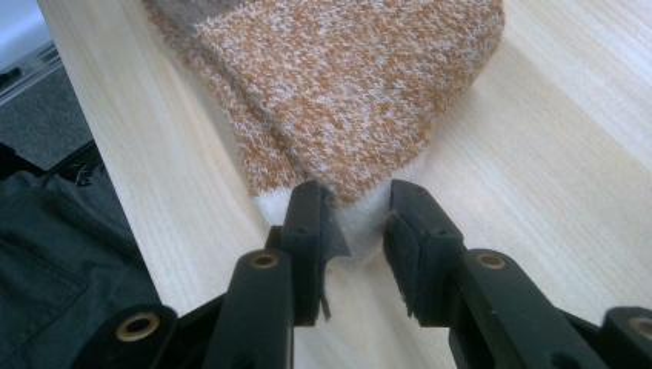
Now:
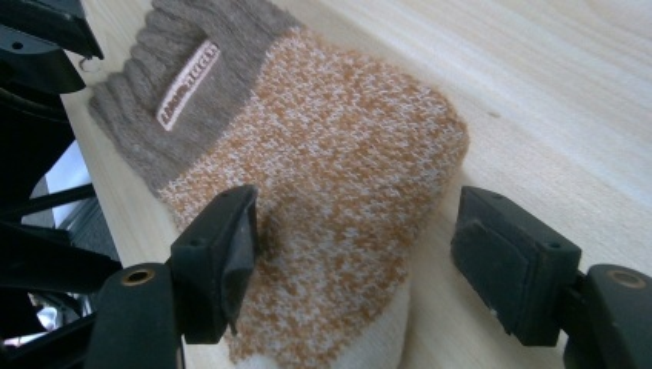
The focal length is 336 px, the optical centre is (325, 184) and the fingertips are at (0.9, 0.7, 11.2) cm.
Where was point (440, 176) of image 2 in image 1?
[477, 57]
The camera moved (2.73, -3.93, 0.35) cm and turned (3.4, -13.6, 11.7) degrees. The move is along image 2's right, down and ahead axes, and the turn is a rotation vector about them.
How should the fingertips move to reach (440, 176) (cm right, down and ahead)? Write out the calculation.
In image 1: (477, 57)
Lens distortion: small
Corrected for the turn = (477, 57) rotated by (-3.4, 13.6, -11.7) degrees = (548, 24)
Disparity in y = 24 - 176 = -152 px
Pixels from centre = 24 - 184 = -160 px
Depth = (focal length × move down - pixels from centre × move ahead) / disparity = (336 × (-3.93) - (-160) × 0.35) / (-152) = (-1320.48 - (-56)) / (-152) = -1264.48 / (-152) = 8.3 cm
Right of the camera = (x - centre x) × depth / focal length = (440 - 325) × 8.3 / 336 = 2.8 cm
Down from the camera = (y - centre y) × depth / focal length = (176 - 184) × 8.3 / 336 = -0.2 cm
Offset = (right, down, depth) - fingertips = (2.8, -0.2, 8.3) - (0.9, 0.7, 11.2) = (1.9, -0.9, -2.9) cm
Between the fingers? maybe
